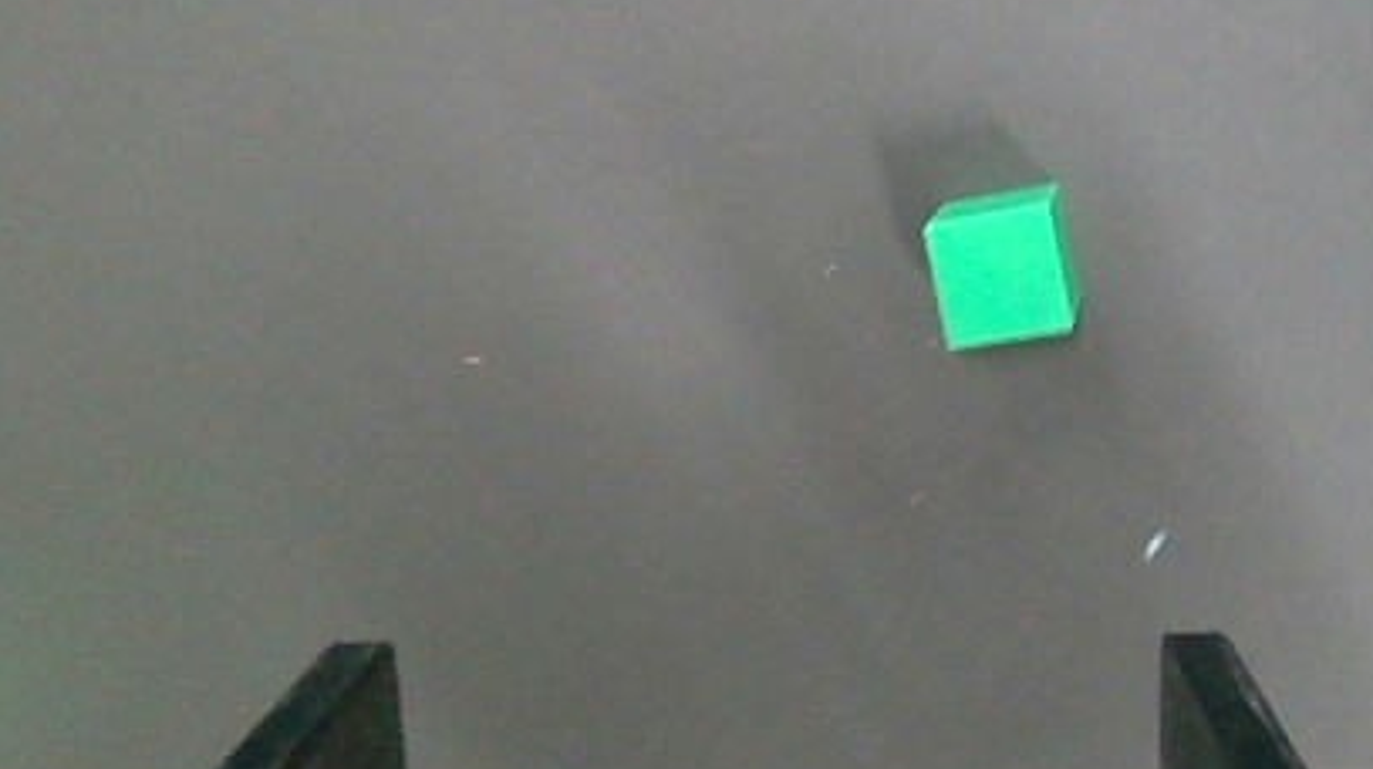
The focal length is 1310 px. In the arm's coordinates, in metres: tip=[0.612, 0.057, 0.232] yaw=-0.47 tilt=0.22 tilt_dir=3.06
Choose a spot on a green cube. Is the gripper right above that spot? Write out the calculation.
Green cube: at (1003, 251)
Going straight down, the gripper lands at: (979, 332)
Gap right in the picture ≈ 0.007 m
Gap up in the picture ≈ 0.022 m
Picture right, in the arm's axes = (cos(yaw), sin(yaw)) = (cos(-0.47), sin(-0.47)) = (0.892, -0.453)
Picture up, in the arm's axes = (-sin(yaw), cos(yaw)) = (0.453, 0.892)
Move = gap right × picture right + gap up × picture up = 0.007 × (0.892, -0.453) + 0.022 × (0.453, 0.892) = (0.016, 0.016) m
New position = tip + move = (0.612, 0.057) + (0.016, 0.016) = (0.628, 0.073) m
Distance to move = √(0.016² + 0.016²) = 0.023 m
Lined up (within 0.02 m)? 0.023 ≥ 0.02, so no
